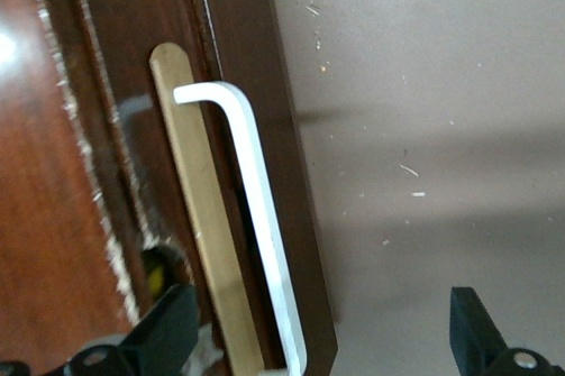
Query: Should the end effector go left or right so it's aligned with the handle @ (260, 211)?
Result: My answer: left.
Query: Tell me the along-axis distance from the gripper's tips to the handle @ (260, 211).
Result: 1.6 inches.
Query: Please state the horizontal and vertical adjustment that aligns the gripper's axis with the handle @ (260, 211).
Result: Move 1.0 inches left and 1.1 inches up.
